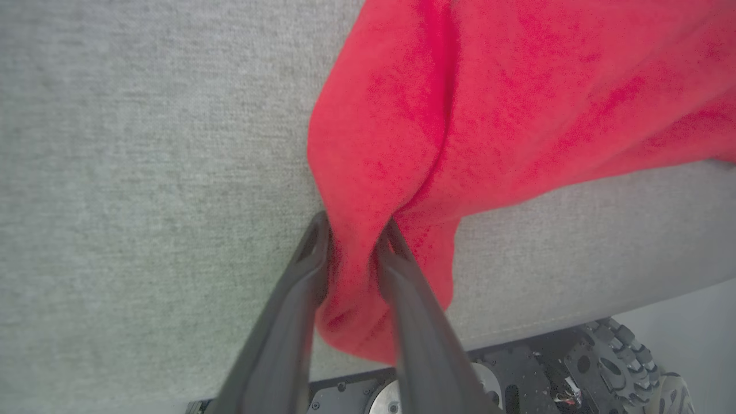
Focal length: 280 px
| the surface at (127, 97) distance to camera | 92 millimetres |
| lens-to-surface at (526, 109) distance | 111 millimetres |
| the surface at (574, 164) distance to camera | 123 millimetres |
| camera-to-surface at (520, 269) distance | 147 millimetres |
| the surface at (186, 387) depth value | 111 millimetres |
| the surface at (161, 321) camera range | 105 millimetres |
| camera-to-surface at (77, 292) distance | 96 millimetres |
